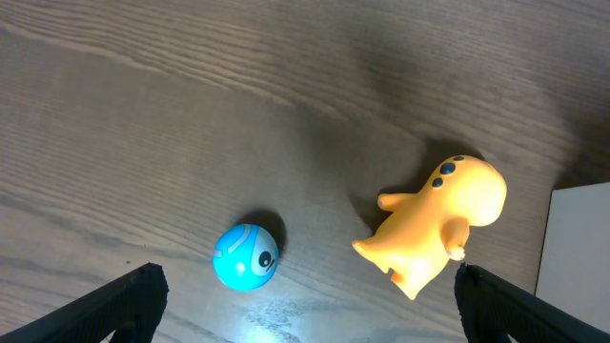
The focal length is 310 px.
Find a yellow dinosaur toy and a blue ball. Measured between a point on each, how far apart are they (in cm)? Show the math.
Yellow dinosaur toy: at (420, 237), depth ≈ 25.6 cm
Blue ball: at (246, 252), depth ≈ 26.1 cm
Gap in the image plane ≈ 14.6 cm
Depth gap = 26.1 - 25.6 = 0.5 cm
Straight-line distance = sqrt(gap in the image plane^2 + depth gap^2) = sqrt(14.6^2 + 0.5^2) = 14.6 cm
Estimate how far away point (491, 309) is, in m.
0.078
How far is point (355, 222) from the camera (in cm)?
31.9
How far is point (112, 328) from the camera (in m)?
0.072
